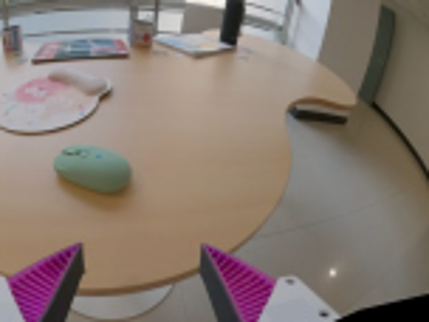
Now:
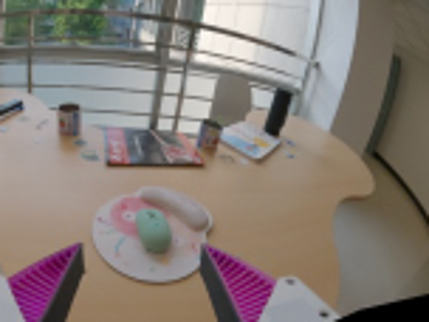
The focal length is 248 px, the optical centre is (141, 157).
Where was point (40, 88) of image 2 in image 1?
hidden
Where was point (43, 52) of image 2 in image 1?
[20, 7]
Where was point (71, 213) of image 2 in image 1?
out of view
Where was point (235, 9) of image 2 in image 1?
out of view
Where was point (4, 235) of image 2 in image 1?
out of view
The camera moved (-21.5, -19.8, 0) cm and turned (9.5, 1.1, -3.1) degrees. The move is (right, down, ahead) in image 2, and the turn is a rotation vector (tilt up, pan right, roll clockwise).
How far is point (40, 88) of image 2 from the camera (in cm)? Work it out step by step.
In image 1: hidden, so can't triangulate
Depth: about 202.3 cm
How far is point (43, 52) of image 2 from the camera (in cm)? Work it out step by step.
In image 1: (20, 7)
Lens distortion: too large to triangulate
Depth: about 187.4 cm
